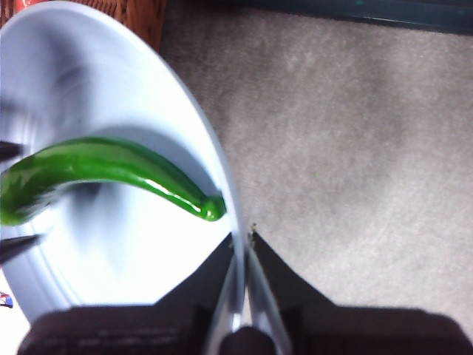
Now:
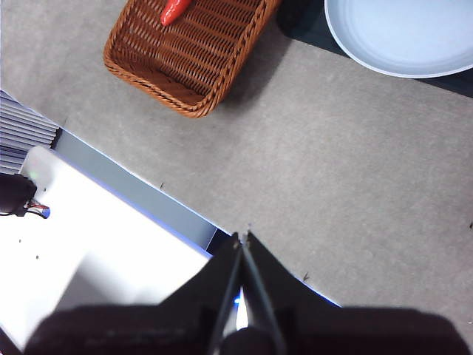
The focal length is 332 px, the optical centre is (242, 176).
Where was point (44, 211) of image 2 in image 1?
[8, 301]
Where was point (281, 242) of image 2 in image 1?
hidden
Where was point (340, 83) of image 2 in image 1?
[313, 70]
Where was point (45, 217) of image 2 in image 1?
[11, 308]
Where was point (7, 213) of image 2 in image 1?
out of view
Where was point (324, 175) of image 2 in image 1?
[323, 236]
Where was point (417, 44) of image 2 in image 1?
out of view
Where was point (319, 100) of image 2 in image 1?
[286, 108]
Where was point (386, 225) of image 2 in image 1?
[445, 313]
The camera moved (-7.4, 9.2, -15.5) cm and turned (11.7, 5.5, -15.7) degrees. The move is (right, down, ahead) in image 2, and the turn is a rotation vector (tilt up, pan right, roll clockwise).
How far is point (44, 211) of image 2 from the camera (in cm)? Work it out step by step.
Match in image 1: (8, 301)
Lens distortion: small
With the camera's turn undone = (8, 301) rotated by (-11.7, -5.5, 15.7) degrees = (-108, 311)
Parallax in x = -108 − 44 = -152 px
Pixels from centre = -108 − 242 = -350 px
Depth = (focal length × move right − pixels from centre × move ahead) / parallax = (332 × (-7.4) − (-350) × (-15.5)) / (-152) = (-2456.8 − 5425) / (-152) = -7881.8 / (-152) = 51.9 cm
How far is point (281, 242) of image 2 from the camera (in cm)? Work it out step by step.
Match in image 1: hidden, so can't triangulate
Depth ≈ 36.7 cm
